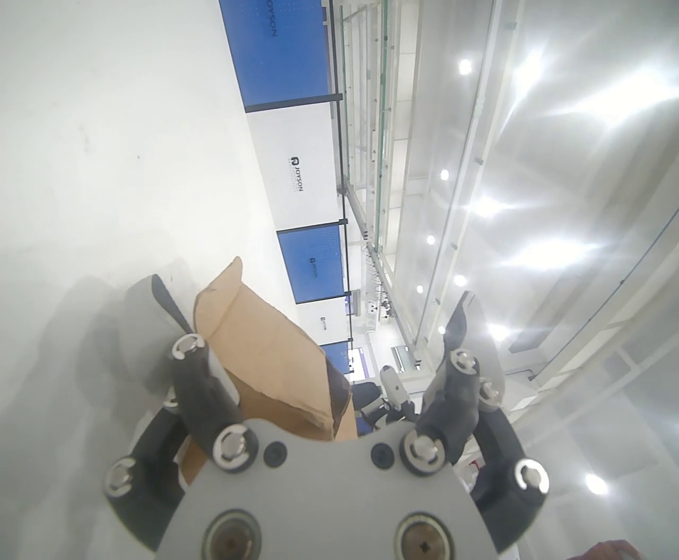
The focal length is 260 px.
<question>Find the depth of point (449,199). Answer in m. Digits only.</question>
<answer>4.77</answer>
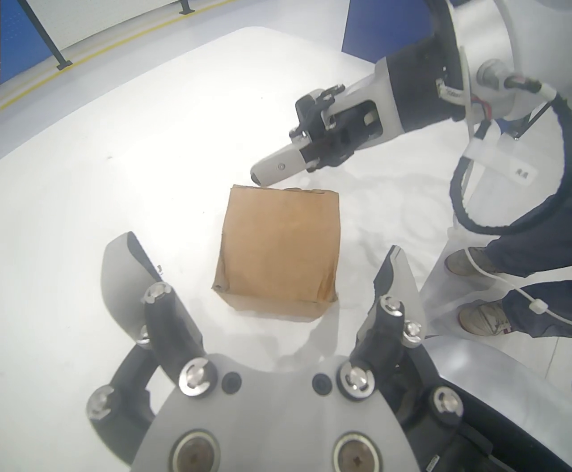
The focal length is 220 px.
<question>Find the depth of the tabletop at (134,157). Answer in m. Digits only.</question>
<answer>0.30</answer>
